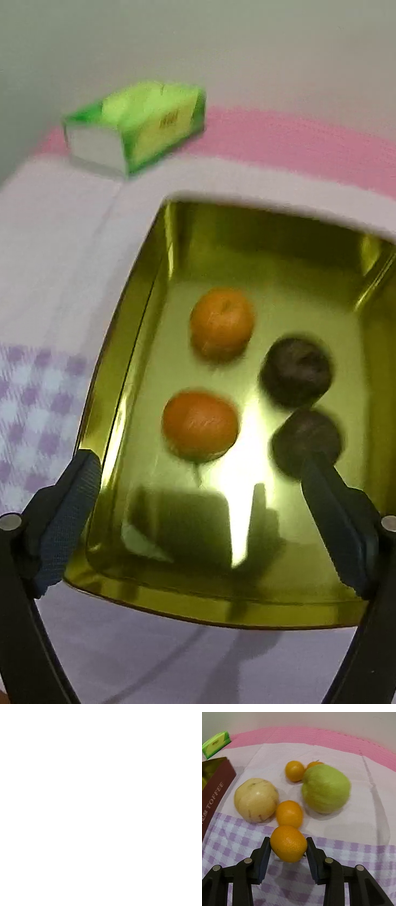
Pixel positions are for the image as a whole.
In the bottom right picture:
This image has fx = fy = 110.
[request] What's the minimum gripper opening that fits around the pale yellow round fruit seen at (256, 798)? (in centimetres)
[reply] 5.9 centimetres
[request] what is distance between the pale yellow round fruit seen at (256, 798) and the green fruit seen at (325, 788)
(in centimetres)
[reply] 8.0 centimetres
